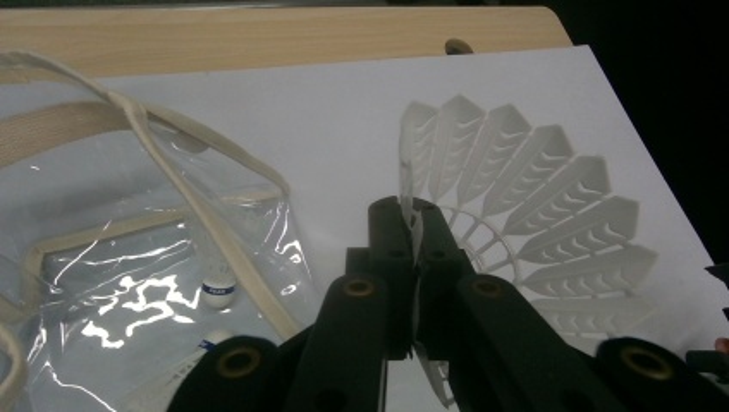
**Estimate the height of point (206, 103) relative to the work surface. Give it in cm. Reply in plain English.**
Point (206, 103) is 0.0 cm above the work surface.

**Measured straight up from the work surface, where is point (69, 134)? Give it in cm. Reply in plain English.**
Point (69, 134) is 9.1 cm above the work surface.

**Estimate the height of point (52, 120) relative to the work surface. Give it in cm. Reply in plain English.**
Relative to the work surface, the height of point (52, 120) is 10.0 cm.

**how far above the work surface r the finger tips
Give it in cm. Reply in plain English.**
The tool tip's height over the work surface is 25.0 cm.

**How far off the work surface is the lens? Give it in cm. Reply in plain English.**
The lens's height over the work surface is 35.1 cm.

